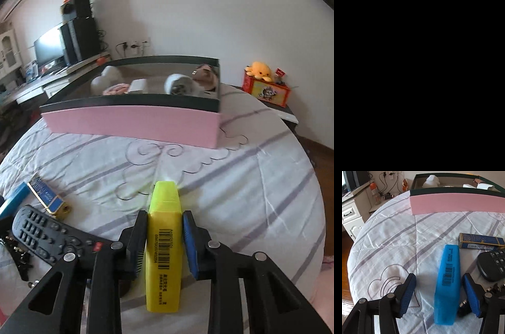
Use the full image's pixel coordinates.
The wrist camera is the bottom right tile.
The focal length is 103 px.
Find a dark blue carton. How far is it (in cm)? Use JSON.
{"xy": [480, 240], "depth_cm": 14.2}
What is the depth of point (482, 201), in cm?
20.5
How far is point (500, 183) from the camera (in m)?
1.15
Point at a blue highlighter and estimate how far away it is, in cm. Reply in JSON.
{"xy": [448, 284], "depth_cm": 9.5}
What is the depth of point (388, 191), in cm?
103.5
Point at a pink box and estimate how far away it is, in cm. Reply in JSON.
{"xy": [460, 203], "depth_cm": 20.8}
